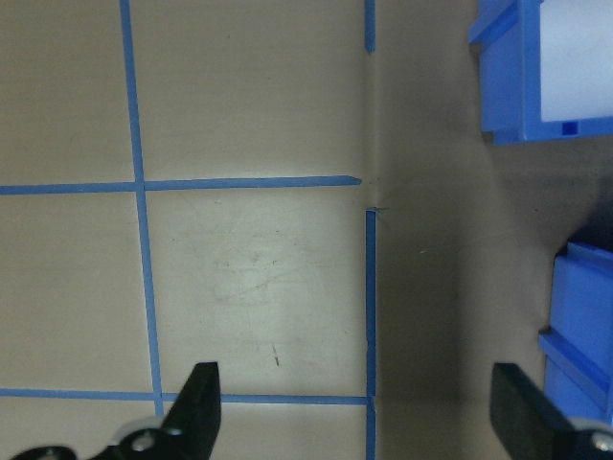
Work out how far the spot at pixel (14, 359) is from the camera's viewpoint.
20.3 in
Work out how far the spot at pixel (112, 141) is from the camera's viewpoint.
18.2 in
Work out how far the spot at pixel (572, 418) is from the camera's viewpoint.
15.9 in
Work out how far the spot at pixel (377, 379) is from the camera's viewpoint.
18.8 in
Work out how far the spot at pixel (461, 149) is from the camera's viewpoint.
17.0 in
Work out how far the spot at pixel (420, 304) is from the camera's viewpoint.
18.1 in
